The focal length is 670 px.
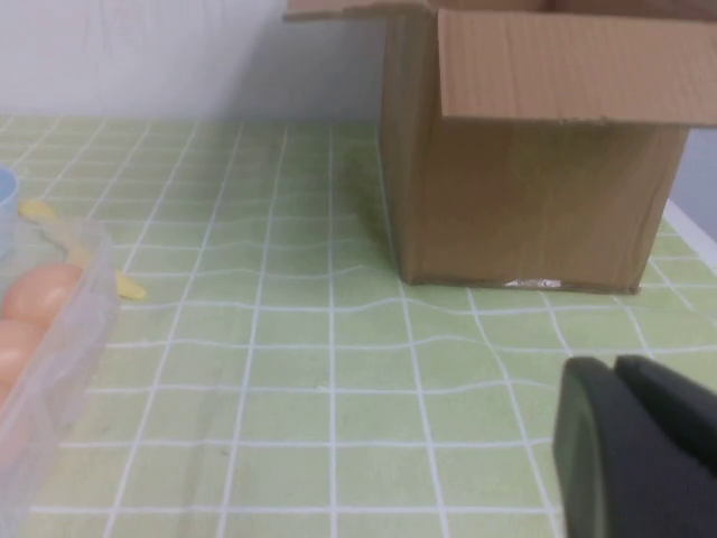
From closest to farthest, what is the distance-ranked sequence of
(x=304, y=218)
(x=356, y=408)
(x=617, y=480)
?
(x=617, y=480)
(x=356, y=408)
(x=304, y=218)

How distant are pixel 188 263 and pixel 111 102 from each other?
36.0 centimetres

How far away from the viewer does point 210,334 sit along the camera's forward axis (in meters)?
0.426

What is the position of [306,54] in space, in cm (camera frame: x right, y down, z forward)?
(-4.7, -24.4, 74.5)

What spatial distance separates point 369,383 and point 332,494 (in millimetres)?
83

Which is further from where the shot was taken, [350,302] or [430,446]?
[350,302]

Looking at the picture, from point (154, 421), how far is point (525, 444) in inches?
7.68

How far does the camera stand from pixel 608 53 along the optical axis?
367 millimetres

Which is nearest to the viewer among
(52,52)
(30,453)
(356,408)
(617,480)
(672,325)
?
(617,480)

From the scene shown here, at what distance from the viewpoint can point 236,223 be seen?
0.557 m

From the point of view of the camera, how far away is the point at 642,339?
438mm

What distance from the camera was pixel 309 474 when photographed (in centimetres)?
33.1

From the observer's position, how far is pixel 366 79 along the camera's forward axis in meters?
0.757

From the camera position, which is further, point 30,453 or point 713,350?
point 713,350

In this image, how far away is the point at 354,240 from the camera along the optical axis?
538 millimetres

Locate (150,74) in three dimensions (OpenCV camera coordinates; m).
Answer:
(-0.220, -0.224, 0.753)

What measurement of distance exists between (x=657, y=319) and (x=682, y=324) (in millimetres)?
16

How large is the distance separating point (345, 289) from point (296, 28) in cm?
38.0

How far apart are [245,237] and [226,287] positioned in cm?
7.6

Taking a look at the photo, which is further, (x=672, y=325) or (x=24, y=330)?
(x=672, y=325)

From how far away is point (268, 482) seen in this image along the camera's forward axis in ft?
1.069

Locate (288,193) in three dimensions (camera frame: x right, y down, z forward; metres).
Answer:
(-0.055, -0.075, 0.611)

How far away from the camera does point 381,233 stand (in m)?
0.549
